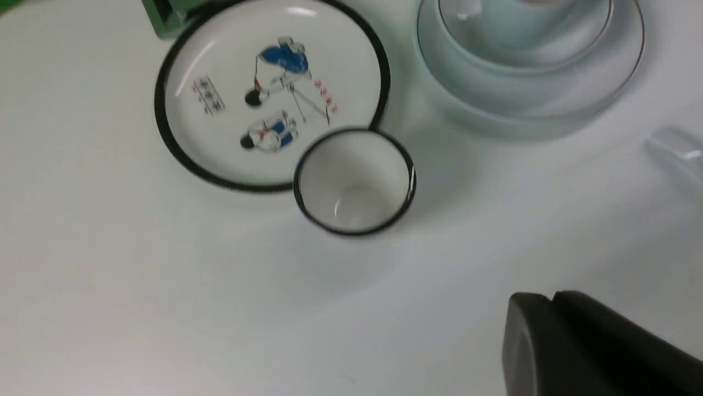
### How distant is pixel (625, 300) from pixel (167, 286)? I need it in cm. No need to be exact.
33 cm.

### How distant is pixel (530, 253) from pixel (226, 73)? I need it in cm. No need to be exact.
28 cm.

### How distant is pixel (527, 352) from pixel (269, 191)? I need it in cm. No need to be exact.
29 cm.

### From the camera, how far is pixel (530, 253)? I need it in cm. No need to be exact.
36 cm.

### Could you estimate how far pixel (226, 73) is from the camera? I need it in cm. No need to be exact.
42 cm.

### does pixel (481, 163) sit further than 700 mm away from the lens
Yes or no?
No.

